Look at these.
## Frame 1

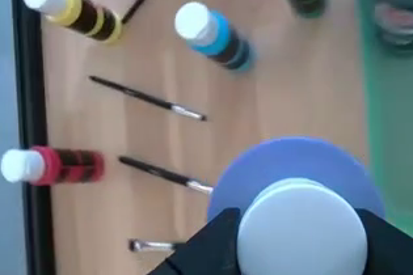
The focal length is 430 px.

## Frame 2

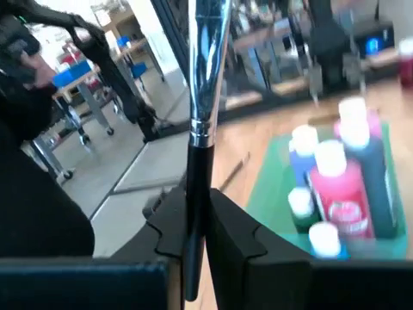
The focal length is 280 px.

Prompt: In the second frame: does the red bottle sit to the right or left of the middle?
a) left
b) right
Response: b) right

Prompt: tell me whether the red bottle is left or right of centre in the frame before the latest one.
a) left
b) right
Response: a) left

